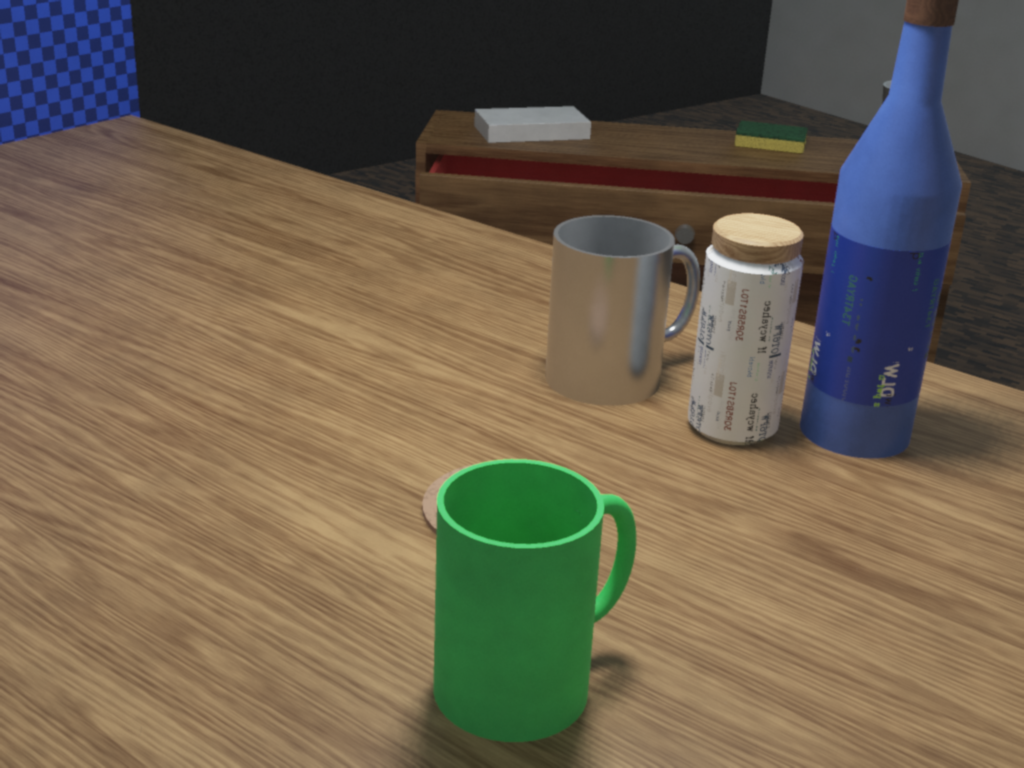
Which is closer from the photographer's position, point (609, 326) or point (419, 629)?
point (419, 629)

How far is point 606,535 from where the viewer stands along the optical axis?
2.612 feet

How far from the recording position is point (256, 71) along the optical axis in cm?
350.9

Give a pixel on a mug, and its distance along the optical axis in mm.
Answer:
[521, 595], 593 mm

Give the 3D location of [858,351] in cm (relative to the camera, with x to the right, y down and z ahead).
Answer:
(22.7, -2.1, 86.3)

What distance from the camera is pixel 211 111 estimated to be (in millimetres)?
3470

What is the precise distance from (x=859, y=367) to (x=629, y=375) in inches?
6.38

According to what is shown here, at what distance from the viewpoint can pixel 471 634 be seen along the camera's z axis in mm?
610

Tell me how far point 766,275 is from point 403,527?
28.0 cm

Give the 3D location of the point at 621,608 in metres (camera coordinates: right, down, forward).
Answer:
(0.061, 0.124, 0.731)

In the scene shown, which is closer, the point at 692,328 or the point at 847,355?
the point at 847,355

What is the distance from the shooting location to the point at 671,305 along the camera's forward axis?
111.7cm

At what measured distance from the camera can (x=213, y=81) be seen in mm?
3442

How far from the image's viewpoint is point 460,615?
61.0 centimetres

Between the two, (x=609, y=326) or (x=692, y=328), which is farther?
(x=692, y=328)

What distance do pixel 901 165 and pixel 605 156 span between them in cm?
113.7

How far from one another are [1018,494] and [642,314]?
275 millimetres

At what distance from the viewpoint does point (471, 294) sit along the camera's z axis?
1120 mm
